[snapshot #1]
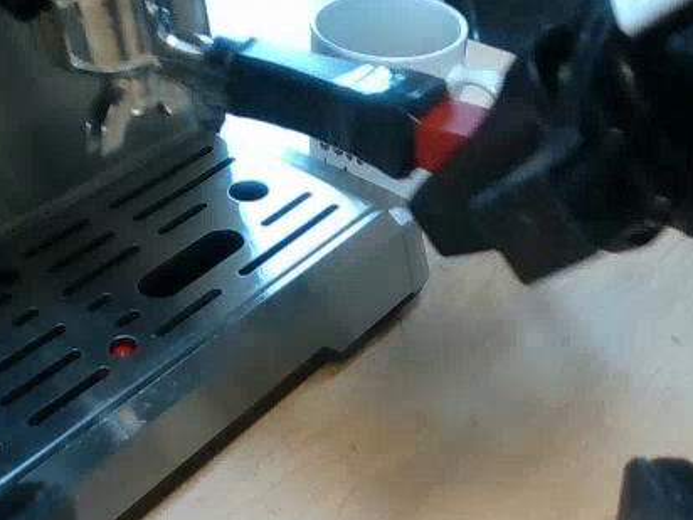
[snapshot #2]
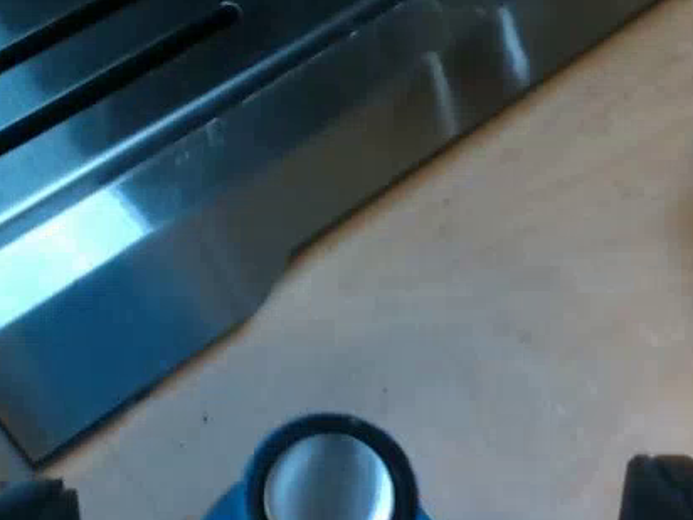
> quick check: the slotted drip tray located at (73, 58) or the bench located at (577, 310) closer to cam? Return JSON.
{"value": "slotted drip tray"}
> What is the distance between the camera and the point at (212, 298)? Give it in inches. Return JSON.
{"value_in": 7.8}
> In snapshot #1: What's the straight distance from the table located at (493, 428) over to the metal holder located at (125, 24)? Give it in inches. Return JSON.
{"value_in": 8.8}
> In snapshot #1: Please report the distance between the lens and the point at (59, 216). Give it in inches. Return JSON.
{"value_in": 17.9}
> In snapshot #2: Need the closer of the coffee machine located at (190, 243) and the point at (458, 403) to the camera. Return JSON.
{"value": "coffee machine located at (190, 243)"}
